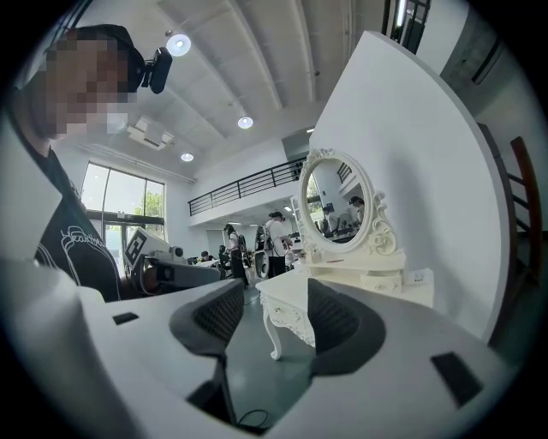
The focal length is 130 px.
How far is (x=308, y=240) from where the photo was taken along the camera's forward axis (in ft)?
3.158

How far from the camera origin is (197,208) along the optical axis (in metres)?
5.574

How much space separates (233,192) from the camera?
519.0 centimetres

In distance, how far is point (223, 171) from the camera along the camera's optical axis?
5382 mm

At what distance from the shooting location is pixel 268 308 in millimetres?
728

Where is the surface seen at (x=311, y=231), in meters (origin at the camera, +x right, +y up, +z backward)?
(0.272, -0.099, -0.922)

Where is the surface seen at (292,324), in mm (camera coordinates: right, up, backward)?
(96, -567, -566)

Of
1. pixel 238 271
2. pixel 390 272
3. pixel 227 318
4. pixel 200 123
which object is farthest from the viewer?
pixel 200 123

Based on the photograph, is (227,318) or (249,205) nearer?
(227,318)

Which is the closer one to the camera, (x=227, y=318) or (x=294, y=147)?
(x=227, y=318)

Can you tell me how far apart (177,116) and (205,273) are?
5.867m

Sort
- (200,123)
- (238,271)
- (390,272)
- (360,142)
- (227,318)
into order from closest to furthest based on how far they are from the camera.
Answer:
(227,318)
(390,272)
(360,142)
(238,271)
(200,123)

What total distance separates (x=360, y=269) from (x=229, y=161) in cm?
605.9

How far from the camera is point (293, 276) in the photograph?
0.921m

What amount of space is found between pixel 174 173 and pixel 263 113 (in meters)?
4.777

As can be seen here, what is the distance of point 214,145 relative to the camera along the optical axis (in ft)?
16.603

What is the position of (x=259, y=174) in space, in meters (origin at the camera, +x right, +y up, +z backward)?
(-0.575, 1.727, -4.990)

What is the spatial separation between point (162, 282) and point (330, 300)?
21.9 centimetres

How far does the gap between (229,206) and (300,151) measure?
3.587m

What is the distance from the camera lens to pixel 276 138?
191.38 inches

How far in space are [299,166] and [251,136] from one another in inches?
96.50

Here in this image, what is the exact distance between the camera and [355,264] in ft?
1.934
